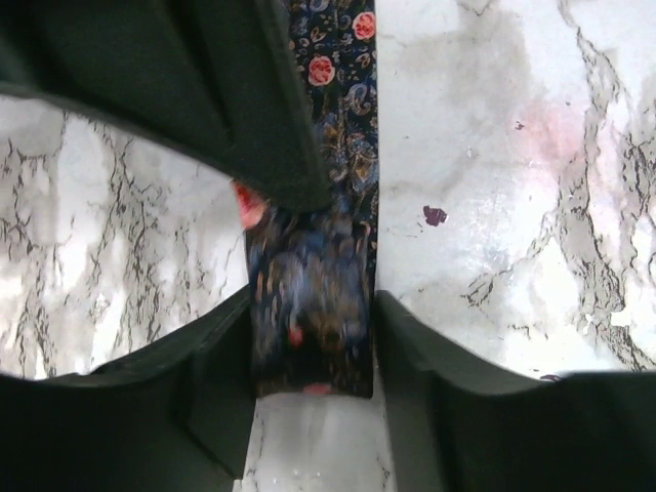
The camera sees the spot at x=174, y=26 at a depth of 3.6 inches.
The range from the camera to the spot at x=239, y=406 is 4.4 inches.
The distance between the lens and the spot at x=285, y=253 is 5.0 inches.
